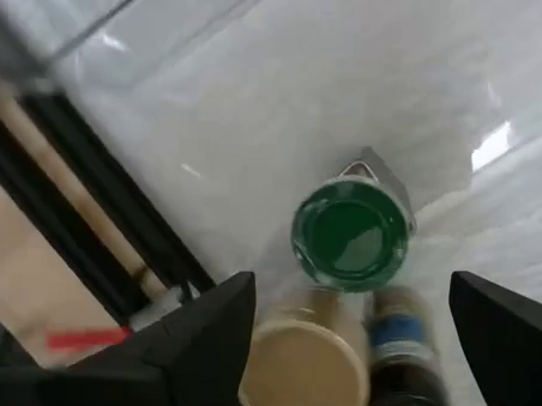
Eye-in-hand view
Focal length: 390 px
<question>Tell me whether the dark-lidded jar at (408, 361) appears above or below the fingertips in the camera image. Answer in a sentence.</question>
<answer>The dark-lidded jar at (408, 361) appears below the fingertips in the camera image.</answer>
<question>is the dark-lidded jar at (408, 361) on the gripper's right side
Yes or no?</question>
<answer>yes</answer>
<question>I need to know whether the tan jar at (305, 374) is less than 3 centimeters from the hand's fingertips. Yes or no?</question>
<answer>no</answer>
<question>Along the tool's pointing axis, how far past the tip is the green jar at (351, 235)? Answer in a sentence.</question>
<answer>Along the gripper's pointing direction, the green jar at (351, 235) lies ahead of the fingertips by 4.1 centimeters.</answer>
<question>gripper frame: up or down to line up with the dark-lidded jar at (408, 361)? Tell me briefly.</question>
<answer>The gripper should go down.</answer>
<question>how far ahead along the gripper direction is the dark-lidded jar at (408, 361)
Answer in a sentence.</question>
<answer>Projected onto the approach axis, the distance from the fingertips to the dark-lidded jar at (408, 361) comes to 5.8 centimeters.</answer>
